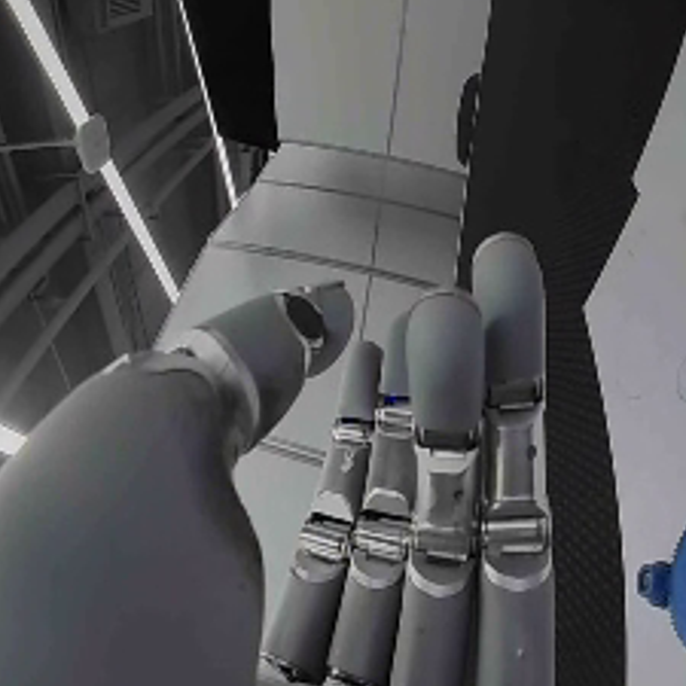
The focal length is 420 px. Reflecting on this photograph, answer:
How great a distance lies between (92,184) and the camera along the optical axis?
2167 millimetres

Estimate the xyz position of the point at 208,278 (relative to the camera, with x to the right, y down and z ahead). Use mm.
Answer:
(-619, -254, 1885)

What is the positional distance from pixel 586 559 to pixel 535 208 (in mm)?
400

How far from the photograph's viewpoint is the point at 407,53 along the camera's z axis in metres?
1.798

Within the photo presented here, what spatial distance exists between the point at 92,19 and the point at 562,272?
3.247 metres

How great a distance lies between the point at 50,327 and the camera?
1865 mm

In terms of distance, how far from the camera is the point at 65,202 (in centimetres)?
199.4

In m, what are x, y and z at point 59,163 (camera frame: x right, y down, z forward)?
(-1.670, -0.977, 2.106)

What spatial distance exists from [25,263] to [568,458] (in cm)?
236.9

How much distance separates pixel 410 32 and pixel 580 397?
1777mm

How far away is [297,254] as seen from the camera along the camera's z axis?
1915mm

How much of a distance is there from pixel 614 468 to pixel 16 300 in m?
2.306

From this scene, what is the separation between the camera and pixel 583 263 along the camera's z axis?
39.0 centimetres

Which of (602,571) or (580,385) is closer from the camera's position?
(602,571)

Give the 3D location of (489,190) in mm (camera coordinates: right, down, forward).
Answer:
(309, -258, 850)

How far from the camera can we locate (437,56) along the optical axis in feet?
5.846

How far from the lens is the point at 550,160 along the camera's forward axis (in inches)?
20.61

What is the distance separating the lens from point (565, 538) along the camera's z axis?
314mm

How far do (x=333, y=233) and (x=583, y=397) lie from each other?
1.746 metres
